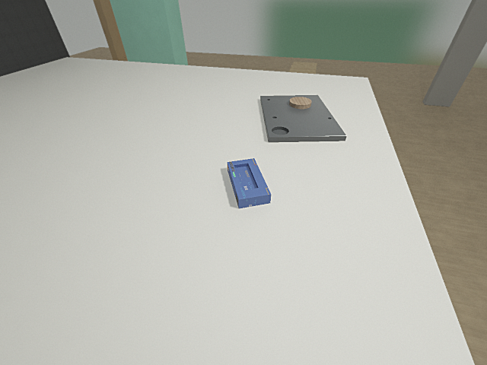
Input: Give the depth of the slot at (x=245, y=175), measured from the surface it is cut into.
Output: Approximately 0.005 meters
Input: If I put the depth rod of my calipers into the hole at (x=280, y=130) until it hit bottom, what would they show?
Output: Approximately 0.006 meters
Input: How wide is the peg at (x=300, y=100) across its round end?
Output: Approximately 0.041 meters
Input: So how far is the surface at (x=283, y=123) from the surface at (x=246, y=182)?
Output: Approximately 0.165 meters
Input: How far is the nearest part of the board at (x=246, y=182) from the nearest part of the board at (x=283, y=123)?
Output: Approximately 0.067 meters
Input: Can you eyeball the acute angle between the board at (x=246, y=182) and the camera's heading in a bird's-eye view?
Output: Approximately 12°
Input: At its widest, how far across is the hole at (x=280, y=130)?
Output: Approximately 0.028 meters
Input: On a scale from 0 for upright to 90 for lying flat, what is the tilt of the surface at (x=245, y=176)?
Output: Approximately 90°
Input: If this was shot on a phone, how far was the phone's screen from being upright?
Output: Approximately 40°
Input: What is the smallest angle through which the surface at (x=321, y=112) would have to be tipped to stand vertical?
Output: Approximately 90°
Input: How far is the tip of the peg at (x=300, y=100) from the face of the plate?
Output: Approximately 0.008 meters
